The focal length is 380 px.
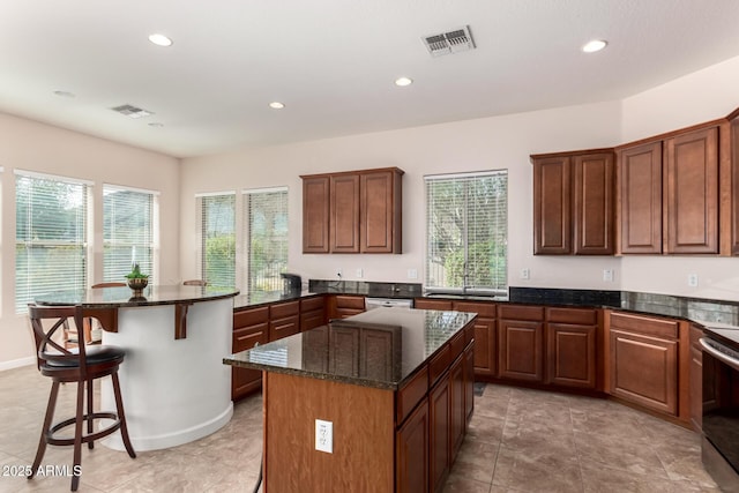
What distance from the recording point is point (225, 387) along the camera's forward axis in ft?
10.2

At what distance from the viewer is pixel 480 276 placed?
460cm

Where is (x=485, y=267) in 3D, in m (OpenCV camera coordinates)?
(1.39, 0.25, 4.58)

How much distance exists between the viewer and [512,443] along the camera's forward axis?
9.14ft

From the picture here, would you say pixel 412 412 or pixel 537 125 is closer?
pixel 412 412

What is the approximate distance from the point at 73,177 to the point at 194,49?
3.37 meters

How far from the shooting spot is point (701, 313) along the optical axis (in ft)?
10.4

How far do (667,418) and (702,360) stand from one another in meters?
1.08

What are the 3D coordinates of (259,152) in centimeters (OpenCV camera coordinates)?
(-172, -146, 596)

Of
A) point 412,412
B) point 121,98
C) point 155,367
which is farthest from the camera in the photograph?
point 121,98

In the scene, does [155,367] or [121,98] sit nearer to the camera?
[155,367]

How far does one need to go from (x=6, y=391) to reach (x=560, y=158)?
19.6 ft

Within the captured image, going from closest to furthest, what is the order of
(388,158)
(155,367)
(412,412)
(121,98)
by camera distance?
(412,412), (155,367), (121,98), (388,158)

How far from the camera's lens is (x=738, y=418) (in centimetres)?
207

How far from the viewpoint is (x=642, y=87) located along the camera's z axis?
366cm

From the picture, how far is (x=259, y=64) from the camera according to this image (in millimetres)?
3217

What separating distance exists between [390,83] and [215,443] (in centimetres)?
336

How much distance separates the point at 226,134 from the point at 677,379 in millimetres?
5544

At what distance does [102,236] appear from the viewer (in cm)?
543

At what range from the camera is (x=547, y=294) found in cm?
418

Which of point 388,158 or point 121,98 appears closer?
point 121,98

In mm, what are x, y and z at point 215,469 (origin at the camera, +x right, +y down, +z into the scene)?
(-994, 1437, 2459)

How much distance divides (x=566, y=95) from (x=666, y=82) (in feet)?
2.75
